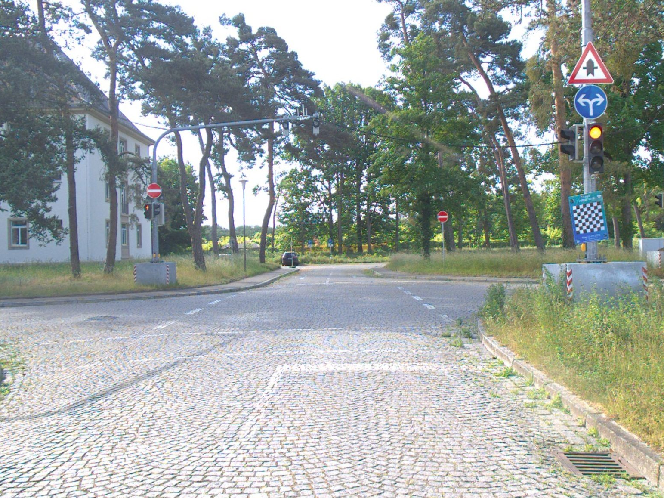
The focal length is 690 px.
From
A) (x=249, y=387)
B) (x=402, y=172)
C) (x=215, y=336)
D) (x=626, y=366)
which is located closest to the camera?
(x=626, y=366)

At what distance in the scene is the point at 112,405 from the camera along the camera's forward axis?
7.39 metres

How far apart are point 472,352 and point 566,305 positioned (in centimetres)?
155

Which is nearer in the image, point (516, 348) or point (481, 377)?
point (481, 377)

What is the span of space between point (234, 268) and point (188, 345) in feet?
92.5

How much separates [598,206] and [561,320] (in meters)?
34.8

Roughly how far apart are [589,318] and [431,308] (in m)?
8.73

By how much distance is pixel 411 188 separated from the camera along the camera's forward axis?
4121 cm

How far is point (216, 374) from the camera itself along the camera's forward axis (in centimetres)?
892

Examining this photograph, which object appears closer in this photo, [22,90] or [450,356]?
[450,356]

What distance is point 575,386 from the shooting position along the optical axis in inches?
282

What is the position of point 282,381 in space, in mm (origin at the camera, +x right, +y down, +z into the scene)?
(-574, 1475, 8192)

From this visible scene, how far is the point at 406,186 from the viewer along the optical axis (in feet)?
135

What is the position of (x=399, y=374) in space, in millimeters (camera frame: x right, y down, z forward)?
(819, 1462, 8468)

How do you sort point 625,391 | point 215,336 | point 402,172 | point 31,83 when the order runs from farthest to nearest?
1. point 402,172
2. point 31,83
3. point 215,336
4. point 625,391

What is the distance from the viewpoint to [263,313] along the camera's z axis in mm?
17045

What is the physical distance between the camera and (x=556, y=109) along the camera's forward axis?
35488mm

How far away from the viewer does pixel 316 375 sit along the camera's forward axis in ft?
27.9

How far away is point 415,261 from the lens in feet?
143

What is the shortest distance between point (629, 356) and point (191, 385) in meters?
4.92

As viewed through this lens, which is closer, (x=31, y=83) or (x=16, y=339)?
(x=16, y=339)

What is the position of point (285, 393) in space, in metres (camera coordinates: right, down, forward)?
(-0.51, 1.52, 7.71)

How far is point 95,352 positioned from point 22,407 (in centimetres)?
411
